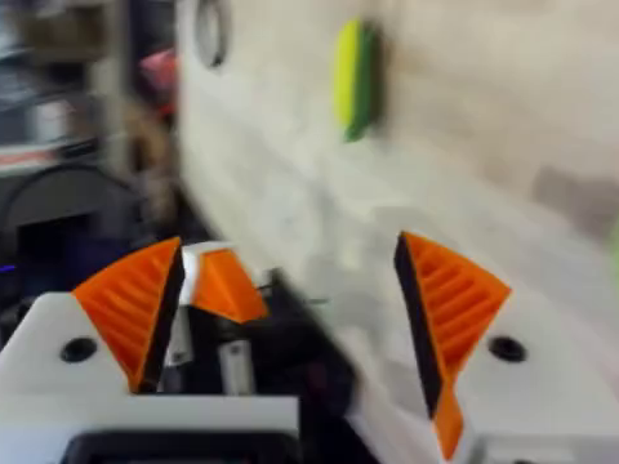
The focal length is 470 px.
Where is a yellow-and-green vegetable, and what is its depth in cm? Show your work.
Position in the image: (353, 71)
Edges: (335, 80), (374, 81)
Apparent size = √((374 − 335)² + (81 − 80)²) = 39 px
Physical size ≈ 3.1 cm
Depth = focal length × physical size ÷ apparent size = 470 × 3.1 ÷ 39 = 37.4 cm
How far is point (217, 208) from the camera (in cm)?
79.8
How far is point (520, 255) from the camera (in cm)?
29.3
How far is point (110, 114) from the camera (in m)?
2.247
